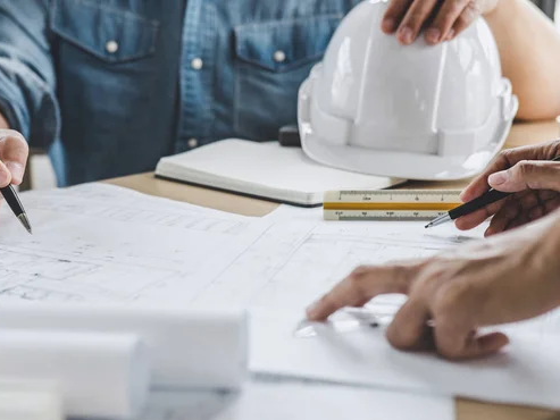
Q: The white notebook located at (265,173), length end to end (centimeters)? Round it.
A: 26
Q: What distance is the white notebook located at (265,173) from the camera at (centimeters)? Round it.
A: 130
